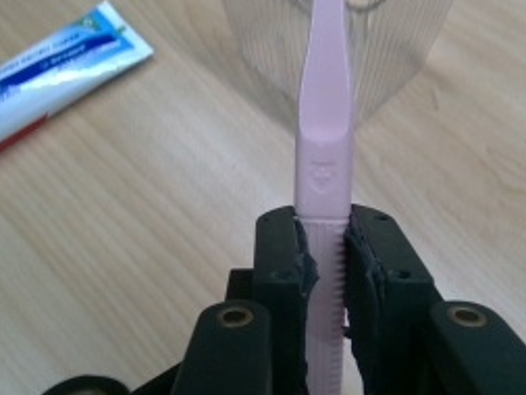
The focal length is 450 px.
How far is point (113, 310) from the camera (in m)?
0.25
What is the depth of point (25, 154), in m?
0.28
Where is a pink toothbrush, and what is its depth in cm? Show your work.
Pixel: (325, 94)
Opposite edges: (298, 217), (348, 219)
Apparent size = sqrt((348 - 298)**2 + (219 - 217)**2) = 50 px
True size ~ 1.0 cm
Depth = focal length * true size / apparent size = 450 * 1.0 / 50 = 9.0 cm
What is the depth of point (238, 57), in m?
0.30
